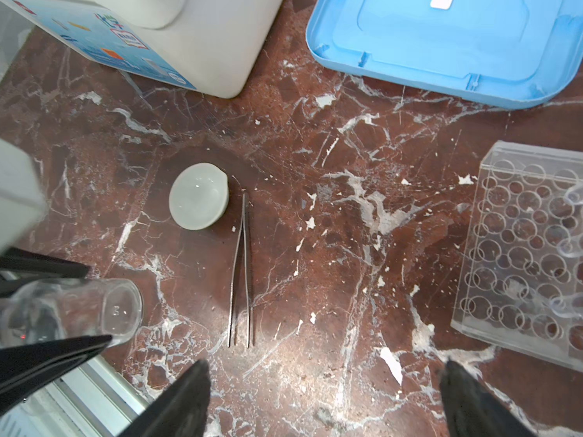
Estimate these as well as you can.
Splitting the image down the middle, would the right piece hold more or less of the blue lid seen at (496, 48) than the left piece?
(1) less
(2) more

(2) more

If I flick the blue lid seen at (496, 48) sideways toward whichever left-or-right border of the image is closest, does it go left or right?
(1) right
(2) left

(1) right

